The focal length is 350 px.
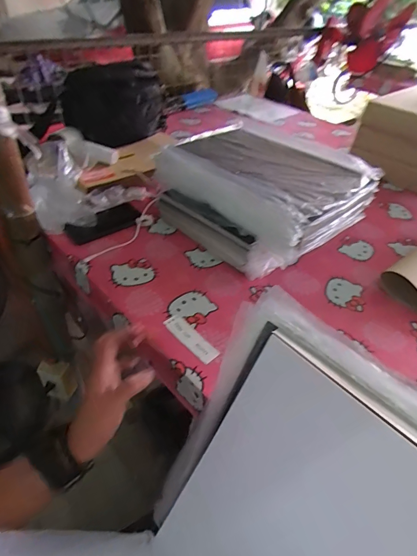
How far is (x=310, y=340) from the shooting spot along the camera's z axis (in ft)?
1.244

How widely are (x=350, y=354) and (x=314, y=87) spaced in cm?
216.2

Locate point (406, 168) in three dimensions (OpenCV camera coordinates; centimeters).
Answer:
(53.8, -29.7, 95.9)

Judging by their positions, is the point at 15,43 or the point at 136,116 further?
the point at 15,43

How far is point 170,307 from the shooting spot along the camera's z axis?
615 mm

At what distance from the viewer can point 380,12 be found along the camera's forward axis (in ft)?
5.205

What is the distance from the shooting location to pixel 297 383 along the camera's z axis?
1.248ft

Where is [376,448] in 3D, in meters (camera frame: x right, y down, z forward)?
(0.175, 0.178, 0.368)

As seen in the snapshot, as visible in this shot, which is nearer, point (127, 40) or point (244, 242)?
point (244, 242)

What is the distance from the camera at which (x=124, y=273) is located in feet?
2.194

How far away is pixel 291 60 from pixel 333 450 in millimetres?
1901

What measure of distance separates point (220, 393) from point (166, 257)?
355mm

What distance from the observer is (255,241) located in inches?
25.71

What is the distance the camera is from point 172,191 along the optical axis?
77.2cm

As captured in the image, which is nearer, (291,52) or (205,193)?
(205,193)

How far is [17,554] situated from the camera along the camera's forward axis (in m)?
0.261

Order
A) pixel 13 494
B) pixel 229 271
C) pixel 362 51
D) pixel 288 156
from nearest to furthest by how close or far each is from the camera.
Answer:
pixel 13 494 < pixel 229 271 < pixel 288 156 < pixel 362 51

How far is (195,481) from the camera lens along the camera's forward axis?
423 millimetres

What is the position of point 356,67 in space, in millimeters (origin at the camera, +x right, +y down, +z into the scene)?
(738, -1050, 1762)

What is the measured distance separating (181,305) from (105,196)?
34.7cm

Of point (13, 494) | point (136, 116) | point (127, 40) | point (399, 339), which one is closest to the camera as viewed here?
point (13, 494)

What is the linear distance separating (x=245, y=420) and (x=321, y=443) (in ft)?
0.276

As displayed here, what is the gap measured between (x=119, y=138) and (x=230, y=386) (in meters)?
0.763
